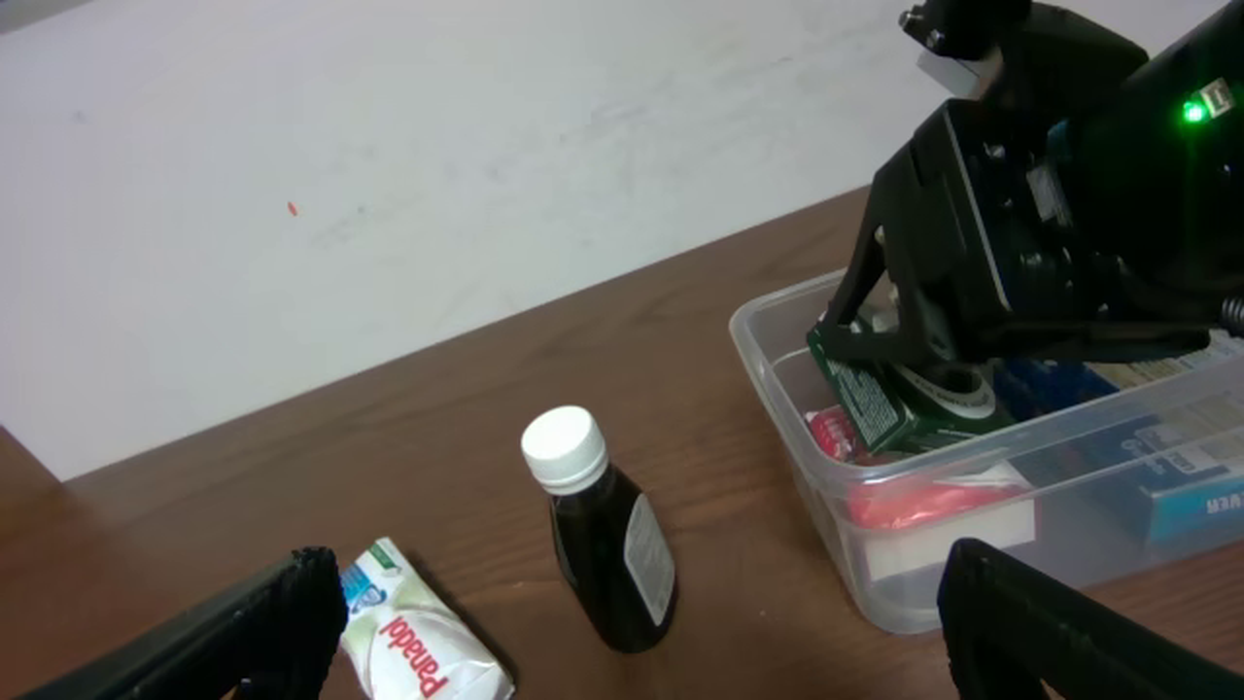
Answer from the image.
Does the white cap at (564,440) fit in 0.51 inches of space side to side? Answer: no
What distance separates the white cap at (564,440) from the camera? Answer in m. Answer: ~0.238 metres
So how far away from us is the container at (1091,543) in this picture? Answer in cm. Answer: ~22.6 centimetres
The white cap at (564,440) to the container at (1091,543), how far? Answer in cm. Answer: ~19.5 centimetres
